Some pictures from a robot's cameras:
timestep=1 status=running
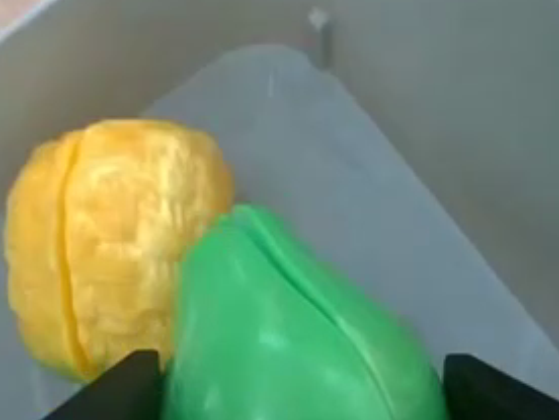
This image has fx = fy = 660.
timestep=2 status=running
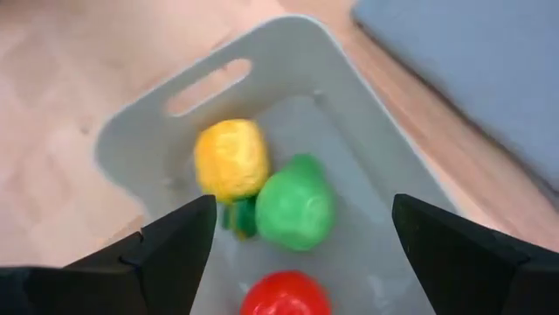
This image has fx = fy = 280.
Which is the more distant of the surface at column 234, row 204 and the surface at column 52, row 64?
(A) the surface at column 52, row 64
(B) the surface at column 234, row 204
(A) the surface at column 52, row 64
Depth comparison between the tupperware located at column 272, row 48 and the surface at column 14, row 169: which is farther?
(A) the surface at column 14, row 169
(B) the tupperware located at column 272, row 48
(A) the surface at column 14, row 169
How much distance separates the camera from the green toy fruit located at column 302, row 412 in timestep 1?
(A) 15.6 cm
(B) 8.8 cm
(B) 8.8 cm
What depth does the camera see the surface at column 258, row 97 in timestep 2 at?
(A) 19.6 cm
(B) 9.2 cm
(A) 19.6 cm
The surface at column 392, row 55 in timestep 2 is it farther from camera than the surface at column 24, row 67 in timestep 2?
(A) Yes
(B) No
(B) No
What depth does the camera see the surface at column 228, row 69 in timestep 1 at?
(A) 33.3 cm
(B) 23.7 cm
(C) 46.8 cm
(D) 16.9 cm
(D) 16.9 cm
